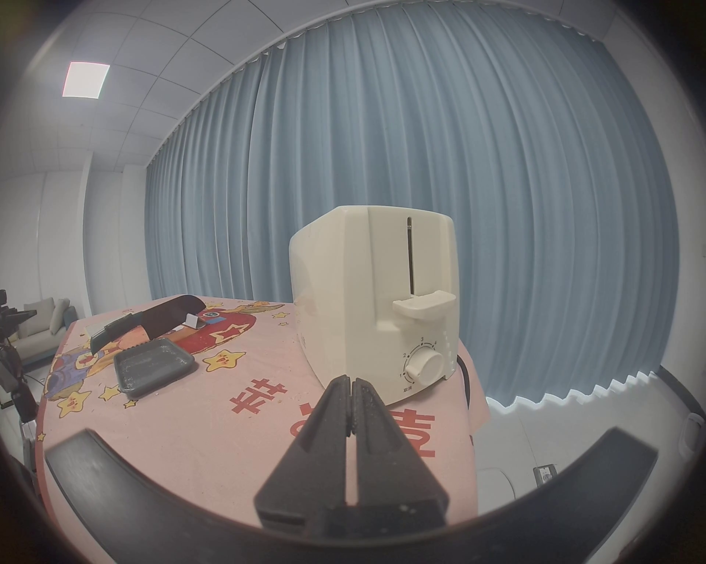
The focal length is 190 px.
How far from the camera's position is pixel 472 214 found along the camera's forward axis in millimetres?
709

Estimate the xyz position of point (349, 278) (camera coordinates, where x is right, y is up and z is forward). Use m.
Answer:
(-0.002, 0.002, 0.118)

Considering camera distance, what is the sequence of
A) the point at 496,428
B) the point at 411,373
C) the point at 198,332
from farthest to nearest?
the point at 496,428 → the point at 198,332 → the point at 411,373

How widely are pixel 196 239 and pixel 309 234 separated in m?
1.94

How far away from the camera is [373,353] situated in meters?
0.12

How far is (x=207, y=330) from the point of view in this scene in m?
0.33

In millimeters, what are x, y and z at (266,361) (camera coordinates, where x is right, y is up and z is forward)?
(-113, -104, 224)

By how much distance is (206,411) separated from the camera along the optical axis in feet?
0.42

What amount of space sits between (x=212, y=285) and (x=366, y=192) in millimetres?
1501

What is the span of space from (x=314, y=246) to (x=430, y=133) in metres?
0.88

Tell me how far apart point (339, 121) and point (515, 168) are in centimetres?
86.5

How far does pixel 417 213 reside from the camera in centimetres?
13.9

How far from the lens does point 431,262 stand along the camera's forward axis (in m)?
0.15

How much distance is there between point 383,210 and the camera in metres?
0.12

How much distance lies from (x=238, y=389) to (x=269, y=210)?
112.4 cm

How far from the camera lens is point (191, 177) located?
54.61 inches

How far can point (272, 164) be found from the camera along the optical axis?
3.254ft

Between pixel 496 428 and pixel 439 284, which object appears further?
pixel 496 428

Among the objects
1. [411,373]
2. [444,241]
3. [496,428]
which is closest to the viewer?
[411,373]

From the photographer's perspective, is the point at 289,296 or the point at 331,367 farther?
the point at 289,296

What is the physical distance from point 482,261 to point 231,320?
0.95 m

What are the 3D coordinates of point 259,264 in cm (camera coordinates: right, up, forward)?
(-59.7, 11.2, 113.6)

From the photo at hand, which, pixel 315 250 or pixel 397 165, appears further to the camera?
pixel 397 165
